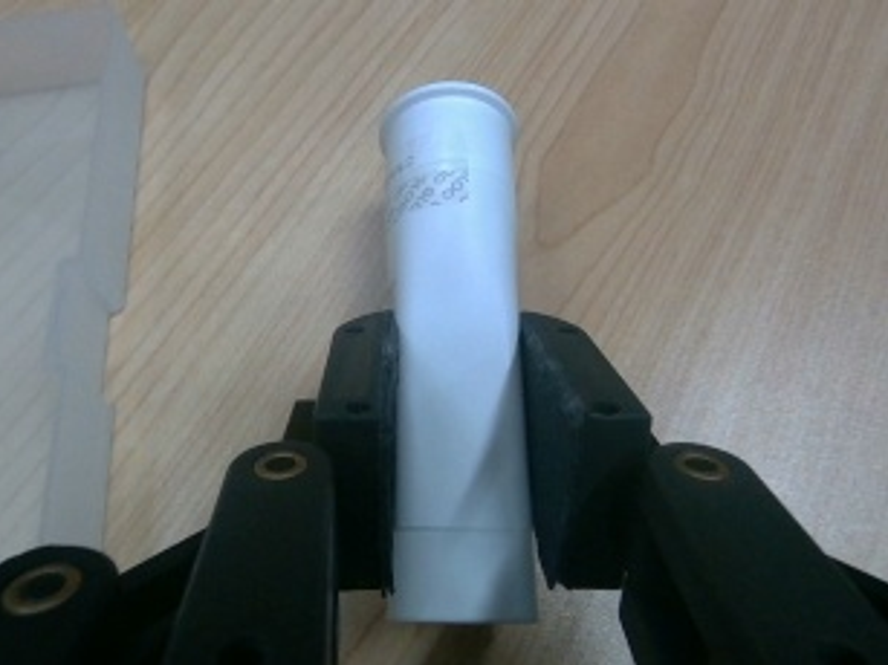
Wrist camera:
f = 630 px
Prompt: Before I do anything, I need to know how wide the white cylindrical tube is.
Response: 1.8 centimetres

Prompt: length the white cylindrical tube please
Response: 8.4 centimetres

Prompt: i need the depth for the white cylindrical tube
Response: 8.5 centimetres

